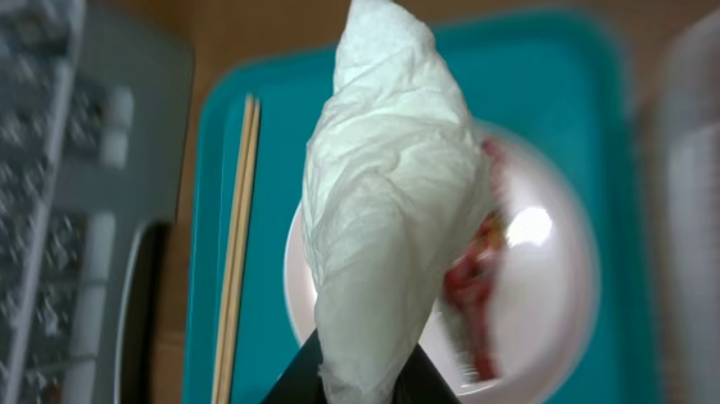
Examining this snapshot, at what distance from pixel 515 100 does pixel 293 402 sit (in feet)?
0.814

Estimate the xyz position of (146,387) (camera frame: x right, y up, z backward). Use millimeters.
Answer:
(-174, -152, -341)

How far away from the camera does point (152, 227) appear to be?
0.346m

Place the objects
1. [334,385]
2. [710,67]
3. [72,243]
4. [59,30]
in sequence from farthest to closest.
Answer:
1. [59,30]
2. [72,243]
3. [710,67]
4. [334,385]

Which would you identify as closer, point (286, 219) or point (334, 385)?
point (334, 385)

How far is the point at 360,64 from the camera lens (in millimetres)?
97

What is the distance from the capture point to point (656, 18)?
242 millimetres

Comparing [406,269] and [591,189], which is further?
[591,189]

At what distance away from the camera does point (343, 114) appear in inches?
3.67

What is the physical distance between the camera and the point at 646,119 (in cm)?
23.6

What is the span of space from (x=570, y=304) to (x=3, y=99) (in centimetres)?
51.9

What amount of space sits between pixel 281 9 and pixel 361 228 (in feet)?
1.071

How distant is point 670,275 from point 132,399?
384 mm

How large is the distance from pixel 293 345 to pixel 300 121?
165 millimetres

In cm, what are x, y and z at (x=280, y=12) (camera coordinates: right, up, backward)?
(-6.6, 15.8, -34.1)

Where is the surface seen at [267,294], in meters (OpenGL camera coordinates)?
(-0.068, -0.068, -0.309)

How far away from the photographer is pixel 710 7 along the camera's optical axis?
0.233m

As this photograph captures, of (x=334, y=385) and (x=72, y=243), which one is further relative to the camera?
(x=72, y=243)

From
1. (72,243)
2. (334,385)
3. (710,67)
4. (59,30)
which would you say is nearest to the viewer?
(334,385)

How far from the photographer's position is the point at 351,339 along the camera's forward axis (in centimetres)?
6.2

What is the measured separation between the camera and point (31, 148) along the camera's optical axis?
1.269ft

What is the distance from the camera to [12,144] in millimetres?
396

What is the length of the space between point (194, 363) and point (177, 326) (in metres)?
0.037
